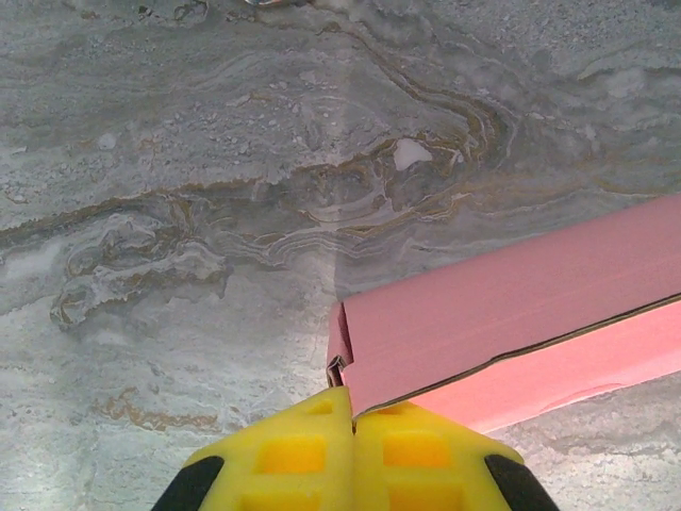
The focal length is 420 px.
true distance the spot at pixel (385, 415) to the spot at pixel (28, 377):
0.249 m
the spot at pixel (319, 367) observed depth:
0.231 m
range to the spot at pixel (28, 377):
0.235 m
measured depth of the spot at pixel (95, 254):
0.241 m
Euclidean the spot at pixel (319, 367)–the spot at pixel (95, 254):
0.146 m
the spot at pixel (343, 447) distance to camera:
0.066 m
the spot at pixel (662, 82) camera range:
0.241 m
